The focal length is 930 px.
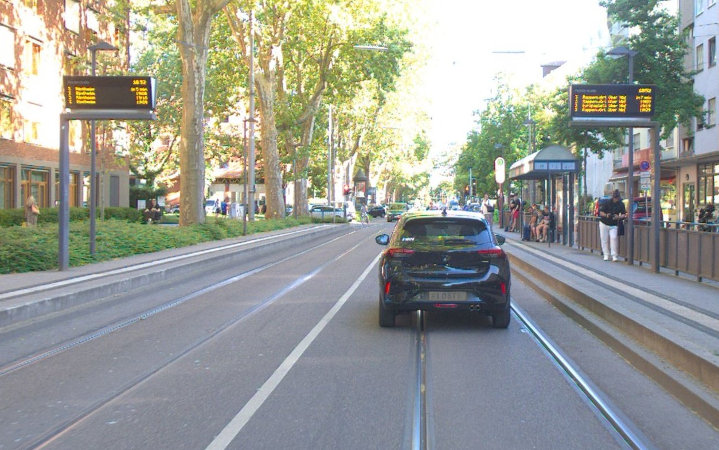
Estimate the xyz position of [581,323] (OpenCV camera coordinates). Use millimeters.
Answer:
(2851, 1208, 11741)

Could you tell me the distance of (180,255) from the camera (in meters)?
23.0

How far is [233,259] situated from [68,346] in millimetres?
13055

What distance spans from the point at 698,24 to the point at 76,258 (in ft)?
117

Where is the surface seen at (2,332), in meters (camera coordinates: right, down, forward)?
(-3.96, 1.14, 10.77)

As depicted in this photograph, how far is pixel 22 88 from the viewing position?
45.5m

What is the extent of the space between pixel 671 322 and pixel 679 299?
264 cm

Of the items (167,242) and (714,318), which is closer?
(714,318)

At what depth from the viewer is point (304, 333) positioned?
442 inches

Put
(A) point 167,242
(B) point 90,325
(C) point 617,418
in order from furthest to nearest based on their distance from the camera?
1. (A) point 167,242
2. (B) point 90,325
3. (C) point 617,418

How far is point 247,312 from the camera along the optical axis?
13.8 m

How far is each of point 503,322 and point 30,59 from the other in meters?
40.3

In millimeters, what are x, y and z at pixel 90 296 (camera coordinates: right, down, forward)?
(-3840, 971, 13712)

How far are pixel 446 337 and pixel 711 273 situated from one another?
20.3 ft

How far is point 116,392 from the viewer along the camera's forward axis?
7.96 m

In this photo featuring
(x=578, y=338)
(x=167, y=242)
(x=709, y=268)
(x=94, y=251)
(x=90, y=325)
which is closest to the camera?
(x=578, y=338)

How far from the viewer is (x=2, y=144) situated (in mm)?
43305

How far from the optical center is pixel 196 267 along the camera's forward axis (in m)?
20.1

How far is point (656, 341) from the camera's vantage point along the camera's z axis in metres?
8.98

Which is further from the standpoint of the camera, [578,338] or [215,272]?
[215,272]

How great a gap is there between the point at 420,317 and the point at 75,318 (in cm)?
464

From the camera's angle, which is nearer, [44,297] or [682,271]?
[44,297]

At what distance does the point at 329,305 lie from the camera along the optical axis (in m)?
14.4
